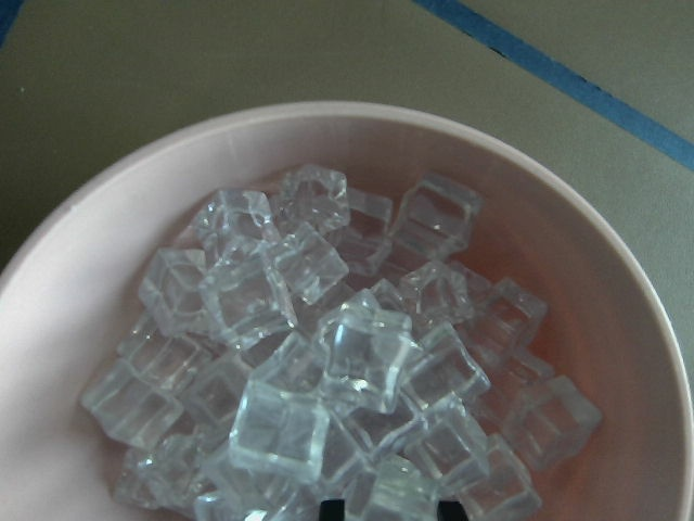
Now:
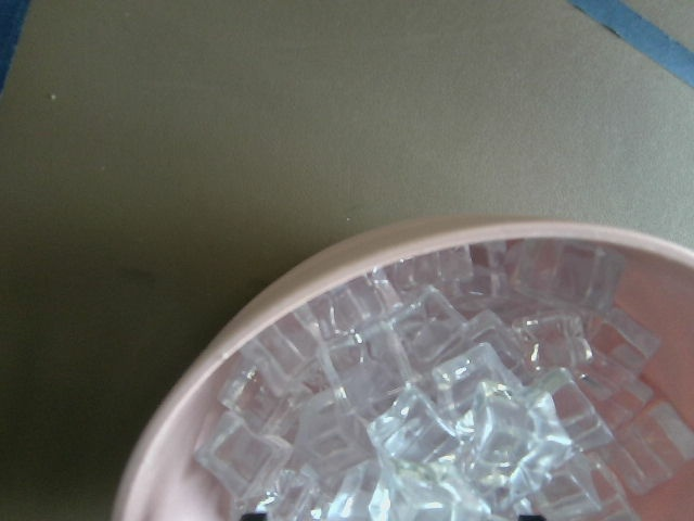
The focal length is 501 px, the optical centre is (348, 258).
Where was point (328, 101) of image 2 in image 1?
[251, 102]
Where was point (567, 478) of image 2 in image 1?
[453, 438]
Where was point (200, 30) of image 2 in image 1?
[147, 42]
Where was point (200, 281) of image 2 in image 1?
hidden
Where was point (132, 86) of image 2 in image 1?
[88, 84]
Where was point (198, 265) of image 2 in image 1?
hidden
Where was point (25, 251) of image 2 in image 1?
out of view
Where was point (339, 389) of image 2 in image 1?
[225, 331]
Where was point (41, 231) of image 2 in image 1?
out of view
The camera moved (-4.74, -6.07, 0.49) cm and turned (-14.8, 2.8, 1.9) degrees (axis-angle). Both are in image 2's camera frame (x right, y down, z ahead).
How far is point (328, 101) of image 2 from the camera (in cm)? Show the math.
Match in image 1: (251, 102)
Lens distortion: small
Corrected for the turn = (251, 102) rotated by (14.8, -2.8, -1.9) degrees = (203, -55)
Disparity in y = -55 - 101 = -156 px
Pixels from centre = -55 - 258 = -313 px
Depth = (focal length · move down - pixels from centre · move ahead) / disparity = (501 · (-6.07) - (-313) · 0.49) / (-156) = (-3041.07 - (-153.37)) / (-156) = -2887.7 / (-156) = 18.5 cm
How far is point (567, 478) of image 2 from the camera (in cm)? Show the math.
Match in image 1: (453, 438)
Lens distortion: small
Corrected for the turn = (453, 438) rotated by (14.8, -2.8, -1.9) degrees = (426, 298)
Disparity in y = 298 - 478 = -180 px
Pixels from centre = 298 - 258 = 40 px
Depth = (focal length · move down - pixels from centre · move ahead) / disparity = (501 · (-6.07) - 40 · 0.49) / (-180) = (-3041.07 - 19.6) / (-180) = -3060.67 / (-180) = 17.0 cm
